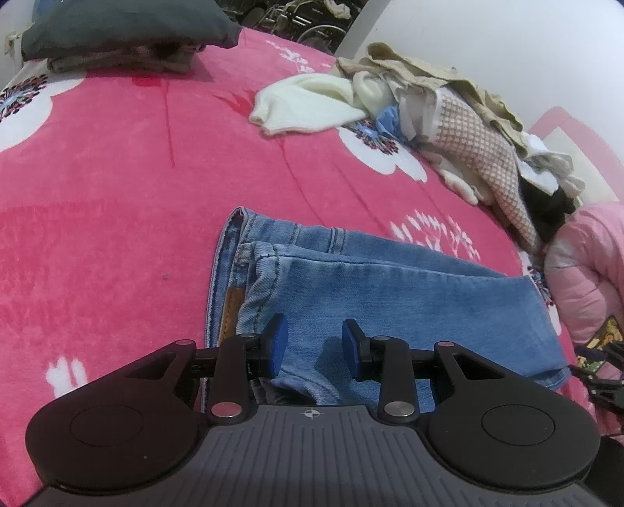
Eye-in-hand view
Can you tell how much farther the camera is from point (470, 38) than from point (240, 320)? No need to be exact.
Around 1.14 metres

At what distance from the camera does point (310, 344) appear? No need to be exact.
Around 0.16 metres

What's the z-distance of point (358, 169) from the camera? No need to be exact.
Around 0.36 metres

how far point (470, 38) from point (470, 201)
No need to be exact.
Around 1.68 metres

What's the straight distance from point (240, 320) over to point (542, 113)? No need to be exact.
Around 1.92 metres

